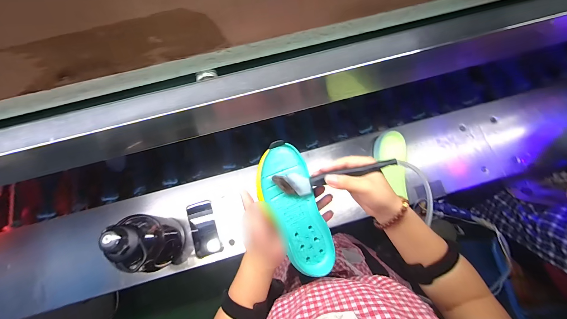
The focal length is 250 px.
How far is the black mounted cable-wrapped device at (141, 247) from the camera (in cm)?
62.0
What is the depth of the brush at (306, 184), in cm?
36.0
